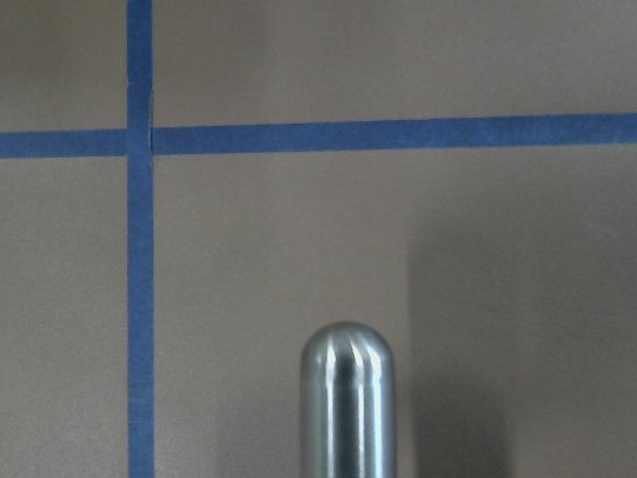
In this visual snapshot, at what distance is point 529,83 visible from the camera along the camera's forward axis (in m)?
0.18

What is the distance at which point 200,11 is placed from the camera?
194 millimetres

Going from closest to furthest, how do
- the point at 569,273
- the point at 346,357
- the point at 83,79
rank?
the point at 346,357 → the point at 569,273 → the point at 83,79

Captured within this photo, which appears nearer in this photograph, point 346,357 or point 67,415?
point 346,357

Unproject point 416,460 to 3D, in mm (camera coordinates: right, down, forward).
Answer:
(32, 74, 183)

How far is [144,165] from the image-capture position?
0.20 meters

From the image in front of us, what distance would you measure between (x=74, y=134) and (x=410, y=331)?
0.14m

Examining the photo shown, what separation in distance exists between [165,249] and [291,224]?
0.05m

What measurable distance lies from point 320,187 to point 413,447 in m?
0.09

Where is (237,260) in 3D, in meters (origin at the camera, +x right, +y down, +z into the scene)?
(-0.028, 0.008, 0.191)

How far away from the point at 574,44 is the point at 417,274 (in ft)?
0.29

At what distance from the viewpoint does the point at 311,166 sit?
7.41 inches

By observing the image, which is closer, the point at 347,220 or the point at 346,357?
the point at 346,357

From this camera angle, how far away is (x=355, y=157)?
186 mm

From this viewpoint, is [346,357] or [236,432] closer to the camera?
[346,357]

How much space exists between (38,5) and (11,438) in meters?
0.16

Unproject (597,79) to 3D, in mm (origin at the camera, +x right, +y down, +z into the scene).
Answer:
(89, -51, 176)

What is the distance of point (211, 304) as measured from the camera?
0.19 meters

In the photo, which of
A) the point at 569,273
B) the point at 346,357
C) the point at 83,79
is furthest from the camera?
the point at 83,79

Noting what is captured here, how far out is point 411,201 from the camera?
0.18 metres

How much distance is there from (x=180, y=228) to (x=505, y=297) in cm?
11.3

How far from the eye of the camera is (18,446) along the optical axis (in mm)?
202

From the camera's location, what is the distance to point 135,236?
0.645ft
